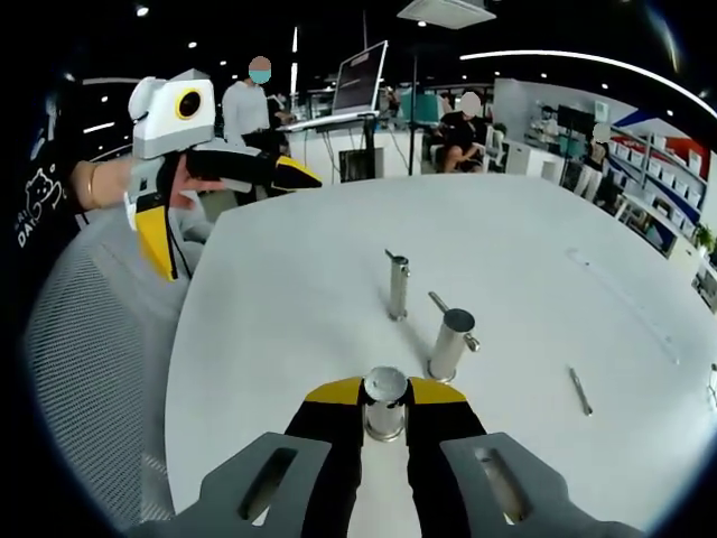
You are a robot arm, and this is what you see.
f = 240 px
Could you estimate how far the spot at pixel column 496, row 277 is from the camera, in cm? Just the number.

25.9

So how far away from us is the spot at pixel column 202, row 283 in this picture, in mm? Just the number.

259

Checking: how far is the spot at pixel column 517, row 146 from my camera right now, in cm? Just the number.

252.9

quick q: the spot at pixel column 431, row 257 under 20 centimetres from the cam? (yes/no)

No

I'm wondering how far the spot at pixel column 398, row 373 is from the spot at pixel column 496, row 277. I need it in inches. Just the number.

8.3

